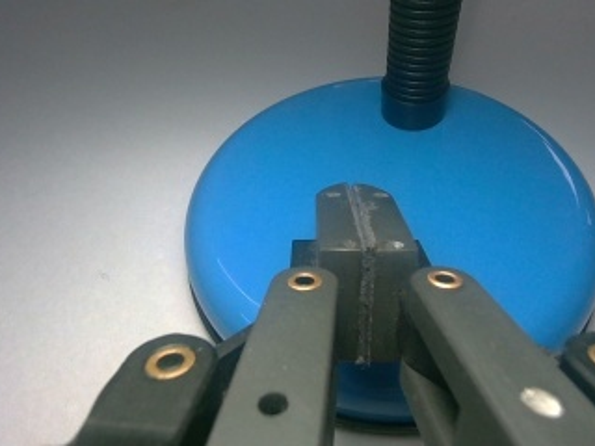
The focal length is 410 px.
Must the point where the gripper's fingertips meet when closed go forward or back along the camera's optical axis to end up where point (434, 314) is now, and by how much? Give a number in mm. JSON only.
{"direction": "back", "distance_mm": 50}

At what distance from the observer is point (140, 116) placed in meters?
0.215

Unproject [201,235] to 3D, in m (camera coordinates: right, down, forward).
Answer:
(-0.030, 0.004, 0.130)

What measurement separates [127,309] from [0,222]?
81 mm

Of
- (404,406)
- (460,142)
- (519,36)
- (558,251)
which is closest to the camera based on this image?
(404,406)

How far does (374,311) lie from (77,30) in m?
0.306

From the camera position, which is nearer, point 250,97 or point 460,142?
point 460,142

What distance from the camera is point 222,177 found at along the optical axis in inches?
5.61

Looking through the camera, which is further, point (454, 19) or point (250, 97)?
point (250, 97)

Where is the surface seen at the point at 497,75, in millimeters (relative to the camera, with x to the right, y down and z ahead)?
(104, -77, 204)

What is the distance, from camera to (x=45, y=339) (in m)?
0.140

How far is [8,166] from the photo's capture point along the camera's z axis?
201 mm

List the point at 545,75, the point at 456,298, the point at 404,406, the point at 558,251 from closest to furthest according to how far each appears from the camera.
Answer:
the point at 456,298
the point at 404,406
the point at 558,251
the point at 545,75

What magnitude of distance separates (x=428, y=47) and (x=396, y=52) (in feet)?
0.034

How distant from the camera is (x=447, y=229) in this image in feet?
0.391

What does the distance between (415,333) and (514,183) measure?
81 millimetres

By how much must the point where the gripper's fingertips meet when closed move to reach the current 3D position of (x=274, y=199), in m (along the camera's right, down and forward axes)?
(-0.023, -0.014, 0.022)

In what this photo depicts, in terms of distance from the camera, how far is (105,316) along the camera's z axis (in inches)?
5.62

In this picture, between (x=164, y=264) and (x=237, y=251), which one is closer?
(x=237, y=251)

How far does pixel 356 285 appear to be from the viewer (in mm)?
79

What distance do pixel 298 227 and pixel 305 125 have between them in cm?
4.9

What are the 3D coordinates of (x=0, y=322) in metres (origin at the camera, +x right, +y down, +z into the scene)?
(-0.103, 0.035, 0.147)

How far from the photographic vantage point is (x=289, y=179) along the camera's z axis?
138 millimetres

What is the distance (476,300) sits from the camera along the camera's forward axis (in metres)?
0.064

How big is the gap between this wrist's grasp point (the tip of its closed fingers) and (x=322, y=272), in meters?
0.040

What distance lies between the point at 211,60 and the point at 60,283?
0.152 metres

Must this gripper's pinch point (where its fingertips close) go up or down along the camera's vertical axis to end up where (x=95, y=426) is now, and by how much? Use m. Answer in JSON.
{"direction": "down", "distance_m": 0.018}
